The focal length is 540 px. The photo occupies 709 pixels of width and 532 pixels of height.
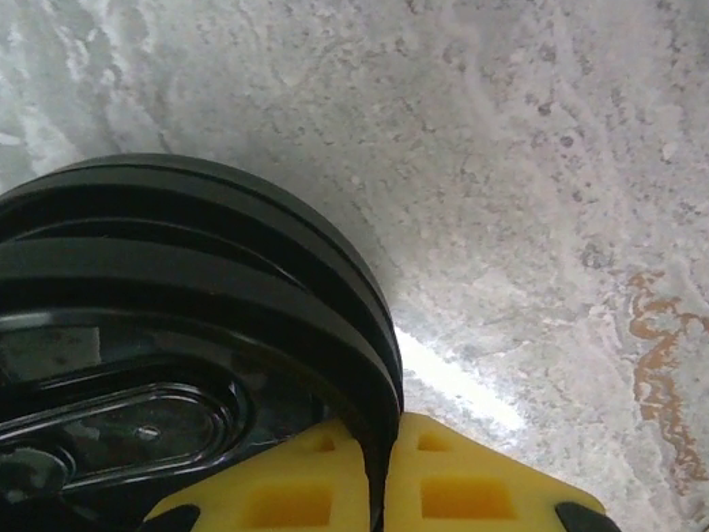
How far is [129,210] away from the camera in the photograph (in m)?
0.081

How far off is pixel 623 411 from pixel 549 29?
9.6 centimetres

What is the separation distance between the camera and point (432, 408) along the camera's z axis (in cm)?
13.7

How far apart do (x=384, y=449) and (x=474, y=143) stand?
6.1 cm

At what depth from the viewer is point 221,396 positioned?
0.319 ft

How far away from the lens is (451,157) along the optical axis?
0.108 m

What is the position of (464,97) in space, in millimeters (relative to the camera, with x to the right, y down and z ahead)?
(21, -33, 102)

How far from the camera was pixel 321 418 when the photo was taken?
10.0 centimetres

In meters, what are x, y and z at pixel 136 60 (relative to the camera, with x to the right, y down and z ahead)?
(-0.042, -0.039, 0.101)

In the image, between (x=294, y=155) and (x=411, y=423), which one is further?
(x=294, y=155)

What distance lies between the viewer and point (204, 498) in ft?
0.216

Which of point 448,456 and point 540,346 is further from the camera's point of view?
point 540,346

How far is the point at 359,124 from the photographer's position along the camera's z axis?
105 mm

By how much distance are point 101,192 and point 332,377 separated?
44mm

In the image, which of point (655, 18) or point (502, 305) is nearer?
point (655, 18)

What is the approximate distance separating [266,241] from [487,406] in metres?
0.081

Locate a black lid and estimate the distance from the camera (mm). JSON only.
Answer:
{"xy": [157, 317], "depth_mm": 65}

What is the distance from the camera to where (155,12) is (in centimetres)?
9.7
